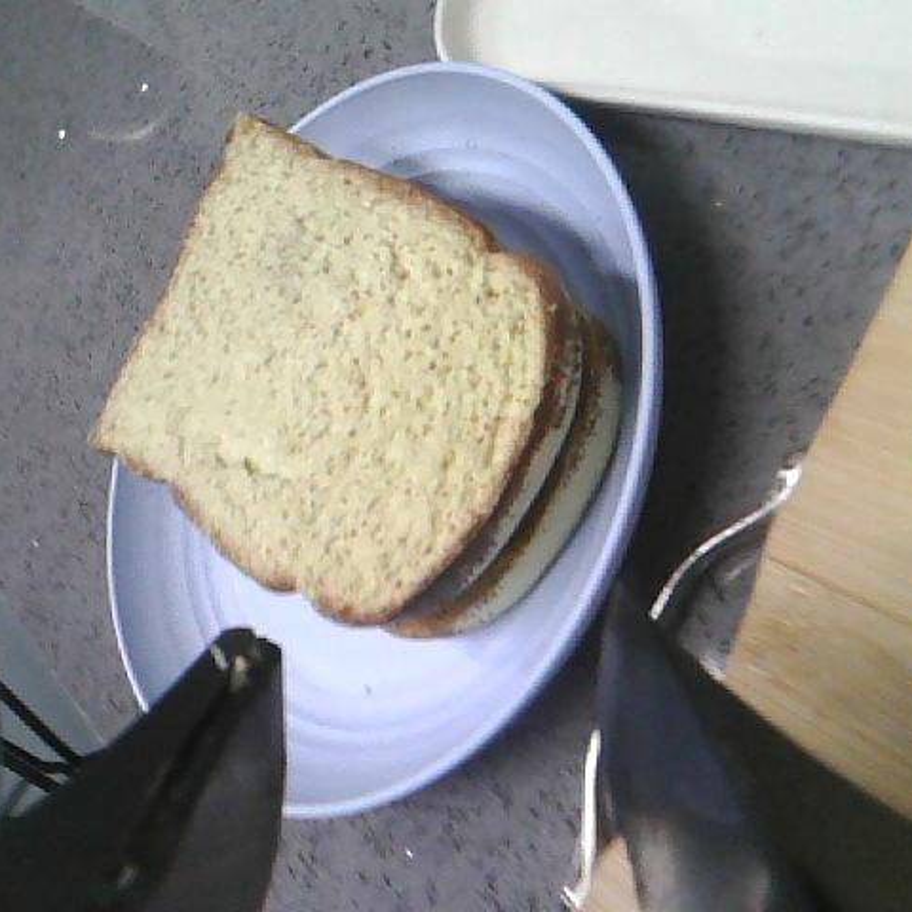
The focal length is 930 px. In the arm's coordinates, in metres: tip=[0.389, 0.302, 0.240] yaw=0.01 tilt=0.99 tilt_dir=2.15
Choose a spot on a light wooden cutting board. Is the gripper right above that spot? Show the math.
Light wooden cutting board: pixel (884, 646)
Where the gripper would land: (783, 752)
Gap right in the picture ≈ 0.027 m
Gap up in the picture ≈ 0.016 m
Picture right, in the arm's axes = (cos(yaw), sin(yaw)) = (cos(0.01), sin(0.01)) = (1.000, 0.010)
Picture up, in the arm's axes = (-sin(yaw), cos(yaw)) = (-0.010, 1.000)
Move = gap right · picture right + gap up · picture up = 0.027 · (1.000, 0.010) + 0.016 · (-0.010, 1.000) = (0.027, 0.016) m
Goal = tip + move = (0.389, 0.302) + (0.027, 0.016) = (0.416, 0.318) m
Length of the move = √(0.027² + 0.016²) = 0.031 m
Lined up (within 0.02 m)? 0.031 ≥ 0.02, so no
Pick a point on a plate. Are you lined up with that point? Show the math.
Plate: pixel (386, 711)
Where the gripper would land: (783, 752)
Gap right in the picture ≈ -0.108 m
Gap up in the picture ≈ 0.018 m
Picture right, in the arm's axes = (cos(yaw), sin(yaw)) = (cos(0.01), sin(0.01)) = (1.000, 0.010)
Picture up, in the arm's axes = (-sin(yaw), cos(yaw)) = (-0.010, 1.000)
Move = gap right · picture right + gap up · picture up = -0.108 · (1.000, 0.010) + 0.018 · (-0.010, 1.000) = (-0.108, 0.017) m
Goal = tip + move = (0.389, 0.302) + (-0.108, 0.017) = (0.281, 0.319) m
Length of the move = √((-0.108)² + 0.017²) = 0.109 m
Lined up (within 0.02 m)? 0.109 ≥ 0.02, so no
